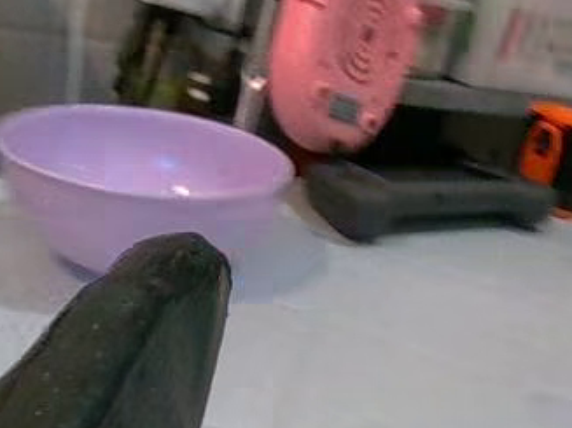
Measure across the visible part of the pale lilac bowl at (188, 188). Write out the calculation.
Physical size ≈ 12.6 cm
Endpoints: (11, 188), (284, 188)
Apparent size = 284 - 11 = 273 px
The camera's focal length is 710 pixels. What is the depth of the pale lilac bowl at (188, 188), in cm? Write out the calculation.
Distance from the camera = focal length · physical size / apparent size = 710 · 12.6 / 273 = 32.8 cm
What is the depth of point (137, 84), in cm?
73.2
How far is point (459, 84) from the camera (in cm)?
66.0
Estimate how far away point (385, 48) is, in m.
0.527
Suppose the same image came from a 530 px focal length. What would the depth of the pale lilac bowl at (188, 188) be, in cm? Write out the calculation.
Distance from the camera = focal length · physical size / apparent size = 530 · 12.6 / 273 = 24.5 cm
